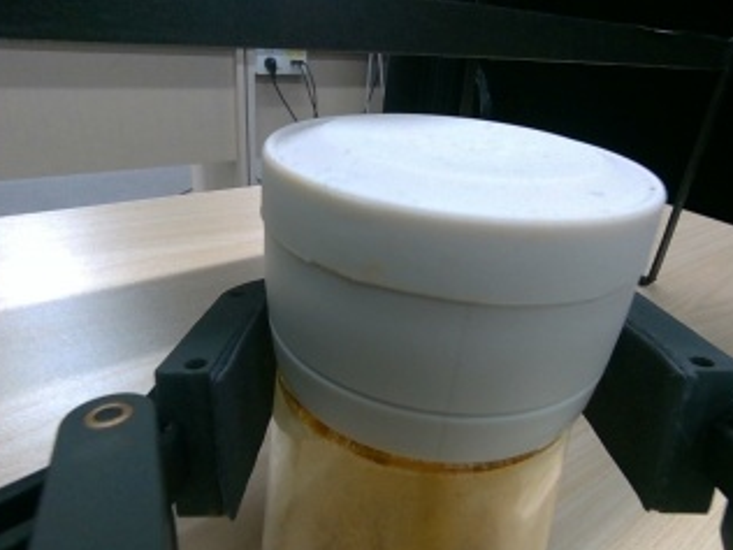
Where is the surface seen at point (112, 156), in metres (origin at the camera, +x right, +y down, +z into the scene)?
(-0.657, -0.307, 1.325)

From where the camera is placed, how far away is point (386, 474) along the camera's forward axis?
0.070m

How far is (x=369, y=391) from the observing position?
6.6 cm

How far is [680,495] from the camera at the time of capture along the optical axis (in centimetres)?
7.3

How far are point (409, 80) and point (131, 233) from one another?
1490 mm

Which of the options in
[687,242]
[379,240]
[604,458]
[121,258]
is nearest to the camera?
[379,240]

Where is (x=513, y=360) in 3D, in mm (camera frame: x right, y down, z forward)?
(18, 11, 62)

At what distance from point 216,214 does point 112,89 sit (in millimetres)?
1077

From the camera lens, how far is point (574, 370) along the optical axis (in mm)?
67

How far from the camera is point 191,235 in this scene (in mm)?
369

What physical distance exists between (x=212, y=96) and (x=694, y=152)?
134.6 centimetres

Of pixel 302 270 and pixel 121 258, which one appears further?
pixel 121 258

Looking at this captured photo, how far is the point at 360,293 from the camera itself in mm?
60

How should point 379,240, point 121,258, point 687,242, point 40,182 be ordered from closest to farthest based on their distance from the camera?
point 379,240 < point 121,258 < point 687,242 < point 40,182

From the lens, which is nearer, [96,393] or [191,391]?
[191,391]

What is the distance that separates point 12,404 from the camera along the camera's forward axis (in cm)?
20.9

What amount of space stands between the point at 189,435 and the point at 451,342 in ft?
0.128

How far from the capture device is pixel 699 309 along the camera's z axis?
32.6cm

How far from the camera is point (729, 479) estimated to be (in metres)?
0.065

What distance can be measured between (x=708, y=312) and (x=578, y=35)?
0.759 ft

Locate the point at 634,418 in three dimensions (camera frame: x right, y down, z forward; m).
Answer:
(0.042, 0.023, 0.078)
